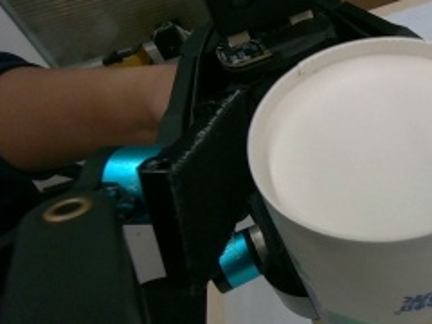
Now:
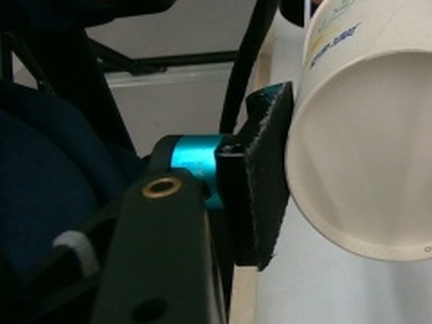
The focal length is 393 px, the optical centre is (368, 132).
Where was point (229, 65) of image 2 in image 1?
hidden
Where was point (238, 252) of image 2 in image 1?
on the gripper
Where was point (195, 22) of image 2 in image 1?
hidden
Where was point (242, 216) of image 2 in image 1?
on the gripper
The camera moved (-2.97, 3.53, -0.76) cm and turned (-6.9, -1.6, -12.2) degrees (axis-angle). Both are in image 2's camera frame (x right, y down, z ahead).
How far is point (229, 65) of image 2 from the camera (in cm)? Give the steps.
Same point in image 1: hidden, so can't triangulate
Depth by eye ≈ 141.2 cm
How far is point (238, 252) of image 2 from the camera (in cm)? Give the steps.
Same point in image 1: it moves with the camera, so can't triangulate
Depth by eye ≈ 7.8 cm
